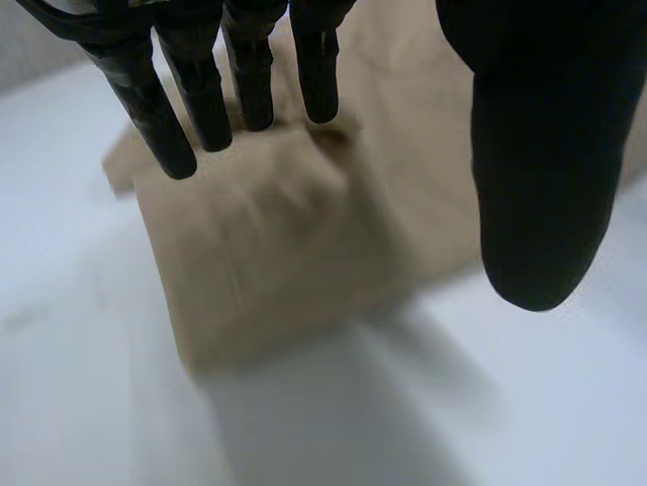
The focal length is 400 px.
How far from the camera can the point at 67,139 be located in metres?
0.508

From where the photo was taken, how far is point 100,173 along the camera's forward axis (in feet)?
1.439

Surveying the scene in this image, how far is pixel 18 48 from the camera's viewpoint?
589mm

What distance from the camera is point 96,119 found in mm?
534

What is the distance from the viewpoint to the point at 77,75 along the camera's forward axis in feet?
2.095

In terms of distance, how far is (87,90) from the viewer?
611 millimetres

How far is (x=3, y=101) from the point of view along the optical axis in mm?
614

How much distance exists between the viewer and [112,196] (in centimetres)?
40.8
